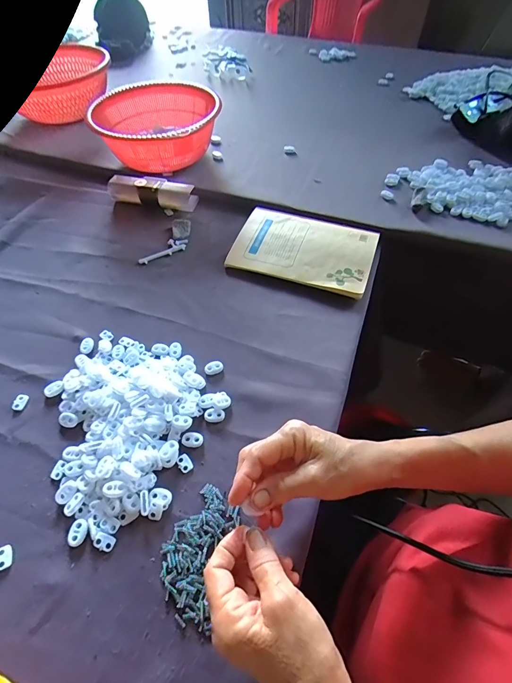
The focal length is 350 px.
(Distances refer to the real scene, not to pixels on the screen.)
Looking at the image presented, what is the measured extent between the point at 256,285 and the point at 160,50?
1145 millimetres

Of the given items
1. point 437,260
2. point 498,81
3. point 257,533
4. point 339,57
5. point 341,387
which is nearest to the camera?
point 257,533

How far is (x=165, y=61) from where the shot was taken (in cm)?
110.9

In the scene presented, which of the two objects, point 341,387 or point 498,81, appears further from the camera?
point 498,81

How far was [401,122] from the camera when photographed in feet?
2.774

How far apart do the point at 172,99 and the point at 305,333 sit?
0.594 m

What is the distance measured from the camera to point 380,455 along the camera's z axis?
0.921ft

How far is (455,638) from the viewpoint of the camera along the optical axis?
0.830ft

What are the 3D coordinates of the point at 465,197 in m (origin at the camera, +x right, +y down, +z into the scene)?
(0.347, -0.239, 0.579)

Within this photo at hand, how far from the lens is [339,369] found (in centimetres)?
42.1

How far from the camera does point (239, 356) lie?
17.30 inches

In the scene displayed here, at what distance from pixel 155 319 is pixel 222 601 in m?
0.340

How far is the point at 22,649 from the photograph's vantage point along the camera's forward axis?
28.0 cm

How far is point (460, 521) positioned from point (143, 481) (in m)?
0.319

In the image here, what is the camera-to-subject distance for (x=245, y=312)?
18.97 inches

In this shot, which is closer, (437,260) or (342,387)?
(342,387)

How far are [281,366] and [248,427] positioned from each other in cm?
8.7

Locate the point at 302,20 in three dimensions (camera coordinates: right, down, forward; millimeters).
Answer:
(274, -1890, 2055)

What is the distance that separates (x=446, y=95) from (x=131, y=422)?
99.4 cm

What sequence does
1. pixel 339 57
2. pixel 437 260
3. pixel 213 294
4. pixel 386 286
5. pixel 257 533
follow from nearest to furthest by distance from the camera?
pixel 257 533 < pixel 213 294 < pixel 437 260 < pixel 386 286 < pixel 339 57

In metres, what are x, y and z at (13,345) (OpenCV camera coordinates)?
(-0.320, 0.005, 0.460)

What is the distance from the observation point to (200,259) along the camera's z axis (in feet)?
1.797

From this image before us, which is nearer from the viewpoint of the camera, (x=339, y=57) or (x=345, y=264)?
(x=345, y=264)
